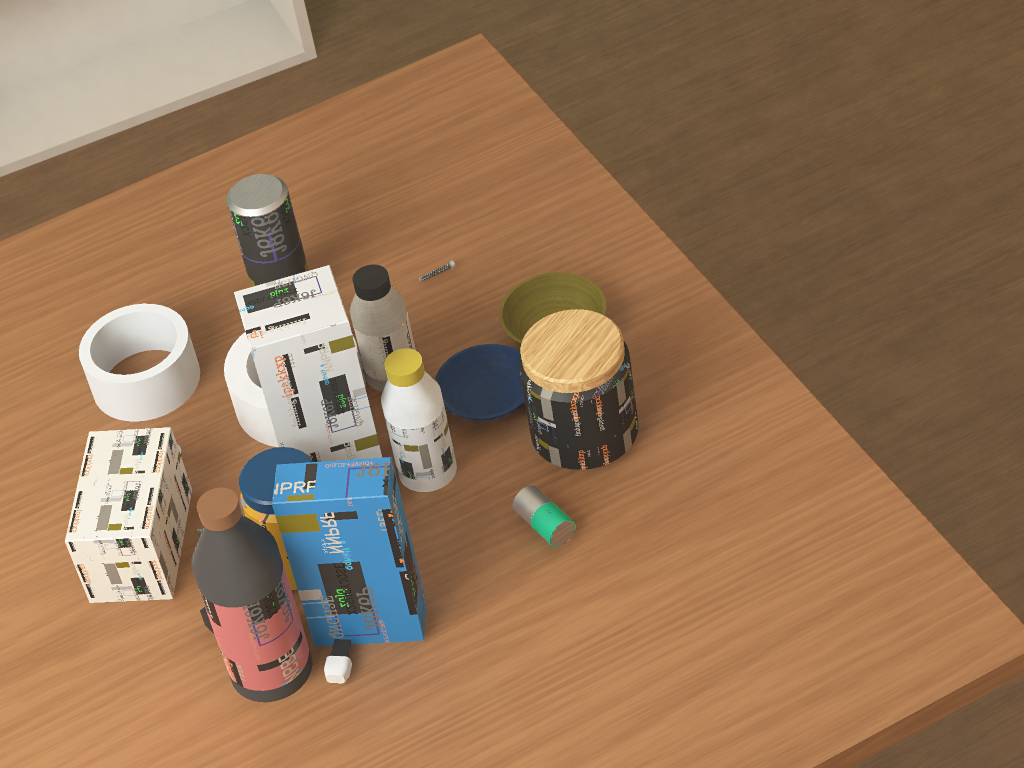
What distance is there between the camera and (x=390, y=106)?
229.1cm

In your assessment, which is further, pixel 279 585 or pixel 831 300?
pixel 831 300

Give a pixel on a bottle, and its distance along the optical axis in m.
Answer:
(417,423), 1.883 m

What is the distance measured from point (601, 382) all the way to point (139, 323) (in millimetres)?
448

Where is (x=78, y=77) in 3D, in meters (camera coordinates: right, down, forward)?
(-0.679, -0.480, 3.718)

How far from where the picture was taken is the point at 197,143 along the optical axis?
3.597m

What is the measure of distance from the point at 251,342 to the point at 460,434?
249 millimetres

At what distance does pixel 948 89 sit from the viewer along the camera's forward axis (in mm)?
3468

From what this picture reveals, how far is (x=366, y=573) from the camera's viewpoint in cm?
177.8

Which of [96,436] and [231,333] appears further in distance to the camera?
[231,333]

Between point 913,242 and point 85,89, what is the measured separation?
1.317 meters

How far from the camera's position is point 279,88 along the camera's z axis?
12.023 ft

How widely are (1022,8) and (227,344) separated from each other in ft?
6.155

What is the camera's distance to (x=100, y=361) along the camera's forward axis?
2.066 m

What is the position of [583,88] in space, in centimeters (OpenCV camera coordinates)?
(10.8, -44.5, 357.3)

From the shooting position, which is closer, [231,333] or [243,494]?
[243,494]

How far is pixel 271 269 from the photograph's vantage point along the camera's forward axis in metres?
2.051

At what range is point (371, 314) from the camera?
196.5 cm

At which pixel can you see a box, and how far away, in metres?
[350, 550], 1.759 metres
